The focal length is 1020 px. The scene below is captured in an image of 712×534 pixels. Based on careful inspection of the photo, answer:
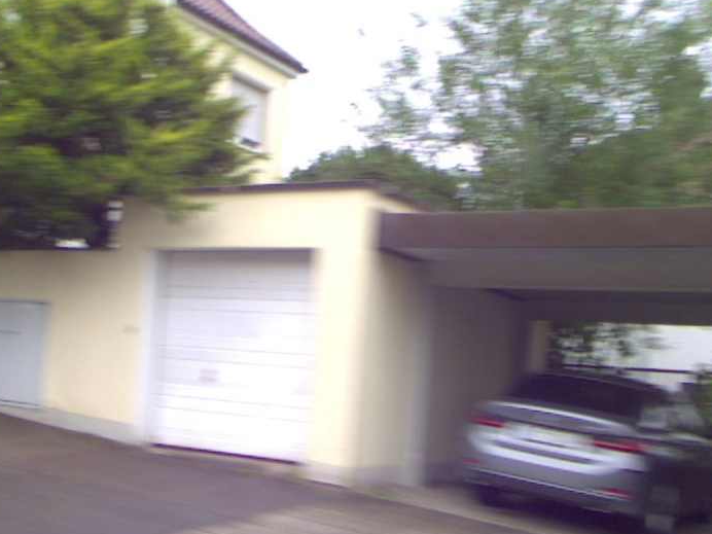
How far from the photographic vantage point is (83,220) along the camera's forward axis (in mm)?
11167

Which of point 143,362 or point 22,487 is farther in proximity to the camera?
point 143,362

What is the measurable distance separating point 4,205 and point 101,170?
1638mm

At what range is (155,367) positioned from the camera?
11268mm

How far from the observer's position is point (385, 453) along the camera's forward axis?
406 inches

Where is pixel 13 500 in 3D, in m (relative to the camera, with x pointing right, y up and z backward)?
(-2.70, -1.77, -7.73)

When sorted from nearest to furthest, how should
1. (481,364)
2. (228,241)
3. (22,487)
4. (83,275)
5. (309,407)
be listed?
1. (22,487)
2. (309,407)
3. (228,241)
4. (83,275)
5. (481,364)

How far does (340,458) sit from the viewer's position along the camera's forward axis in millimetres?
9718

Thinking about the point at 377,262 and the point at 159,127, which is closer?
the point at 377,262

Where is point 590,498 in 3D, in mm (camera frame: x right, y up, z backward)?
(1997, -1916, -8721)

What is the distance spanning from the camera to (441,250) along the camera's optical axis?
10.0 m

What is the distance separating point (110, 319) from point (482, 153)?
7.35 meters

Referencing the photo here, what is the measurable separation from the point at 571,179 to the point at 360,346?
7.87 m

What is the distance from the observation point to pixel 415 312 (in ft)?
35.4

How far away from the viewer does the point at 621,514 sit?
29.1 feet

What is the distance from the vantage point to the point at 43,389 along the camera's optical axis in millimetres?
11693

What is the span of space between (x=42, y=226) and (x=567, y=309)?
6.72 metres

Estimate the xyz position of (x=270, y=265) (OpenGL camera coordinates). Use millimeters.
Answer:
(-924, 3, -10778)

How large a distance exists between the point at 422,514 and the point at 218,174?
18.1ft

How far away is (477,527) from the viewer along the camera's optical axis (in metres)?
8.73

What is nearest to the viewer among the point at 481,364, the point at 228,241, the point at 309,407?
the point at 309,407

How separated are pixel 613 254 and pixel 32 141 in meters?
6.52
